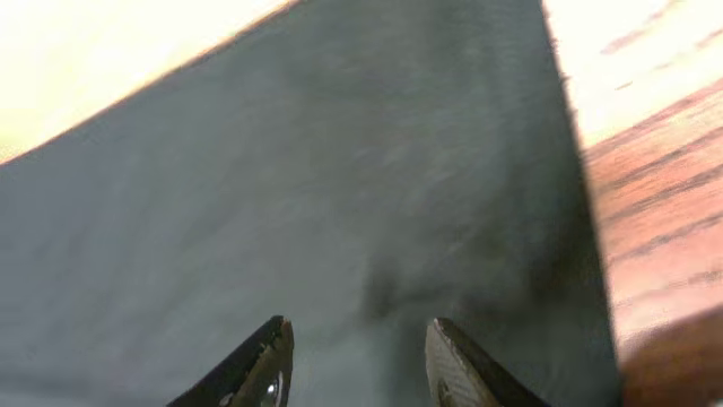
* **line length the cloth at (282, 170) to the point at (545, 59):** 4 inches.
* **camera-to-point at (52, 63) distance:** 9 inches.
* **camera-to-point at (228, 343) distance:** 7 inches.
* **the point at (428, 102) depth estimate:** 5 inches.
* **the point at (545, 59) camera depth:** 4 inches.
* **farther from lens, the cloth at (282, 170) or the point at (714, 174):** The cloth at (282, 170).
* **depth of the point at (218, 117):** 6 inches.
* **camera depth of the point at (149, 132):** 7 inches.
